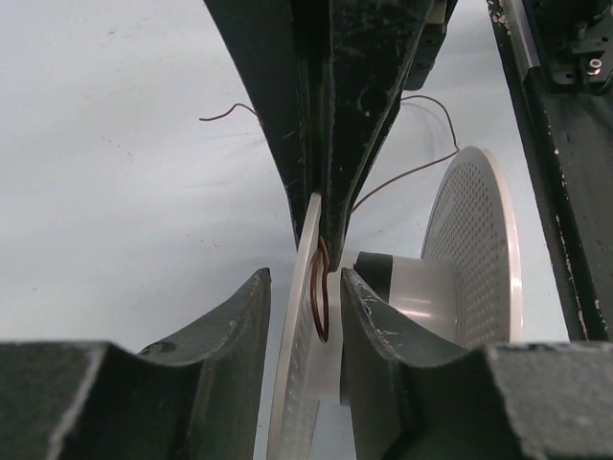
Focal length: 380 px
> Which one is deeper in the image, pixel column 194, row 20 or pixel column 416, row 280?
1) pixel column 416, row 280 2) pixel column 194, row 20
2
> How far is pixel column 385, row 445 from where the picture was taken?
1) 7.3 cm 2) 14.6 cm
1
> distance from camera to pixel column 549, row 240?
1) 54.6 cm 2) 30.6 cm 3) 17.2 cm 4) 97.5 cm
2
> Which is at a greater distance from the camera, pixel column 274, row 359 or pixel column 329, row 239?
1) pixel column 274, row 359 2) pixel column 329, row 239
1
> Not the pixel distance, the real one: how far is pixel column 194, row 20 from pixel column 549, row 240?
1) 47.5 cm 2) 89.4 cm
1
> In this picture, how far from the camera is pixel column 132, row 76?
1) 11.4 cm 2) 45.6 cm 3) 22.8 cm
2
> Quick check: how far is pixel column 416, row 280 from pixel column 329, row 239?
1) 5.4 cm 2) 9.3 cm
1
